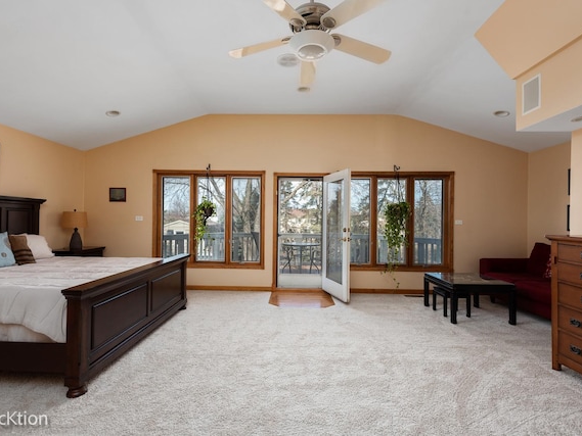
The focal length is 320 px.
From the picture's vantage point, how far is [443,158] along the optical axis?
5.49 meters

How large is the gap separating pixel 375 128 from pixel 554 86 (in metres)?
3.05

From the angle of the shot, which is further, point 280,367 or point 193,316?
point 193,316

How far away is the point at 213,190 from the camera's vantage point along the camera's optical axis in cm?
567

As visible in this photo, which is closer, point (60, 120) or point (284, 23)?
point (284, 23)

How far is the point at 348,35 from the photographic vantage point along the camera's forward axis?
10.5 feet

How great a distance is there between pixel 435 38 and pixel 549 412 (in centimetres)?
325

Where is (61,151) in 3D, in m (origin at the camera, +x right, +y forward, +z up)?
(-3.64, 5.07, 1.06)

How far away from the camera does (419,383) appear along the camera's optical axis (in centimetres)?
246

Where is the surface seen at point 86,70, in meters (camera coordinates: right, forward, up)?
(-2.22, 3.46, 1.59)

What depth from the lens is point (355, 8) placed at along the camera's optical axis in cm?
198

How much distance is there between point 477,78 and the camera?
3.79m

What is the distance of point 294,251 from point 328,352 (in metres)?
3.53

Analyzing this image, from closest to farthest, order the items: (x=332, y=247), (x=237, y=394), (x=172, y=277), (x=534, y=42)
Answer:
1. (x=237, y=394)
2. (x=534, y=42)
3. (x=172, y=277)
4. (x=332, y=247)

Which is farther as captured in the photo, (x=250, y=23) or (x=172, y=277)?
(x=172, y=277)

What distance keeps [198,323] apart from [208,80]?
121 inches

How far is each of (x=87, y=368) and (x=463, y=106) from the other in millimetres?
5173

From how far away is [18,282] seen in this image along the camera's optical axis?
96.5 inches

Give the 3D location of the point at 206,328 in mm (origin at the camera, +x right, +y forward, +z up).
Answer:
(-953, 3604, -1238)

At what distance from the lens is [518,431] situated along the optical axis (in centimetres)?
192

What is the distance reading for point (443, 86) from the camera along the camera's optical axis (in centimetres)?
420

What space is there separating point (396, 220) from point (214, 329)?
10.9 ft

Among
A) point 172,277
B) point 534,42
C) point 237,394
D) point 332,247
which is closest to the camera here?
point 237,394
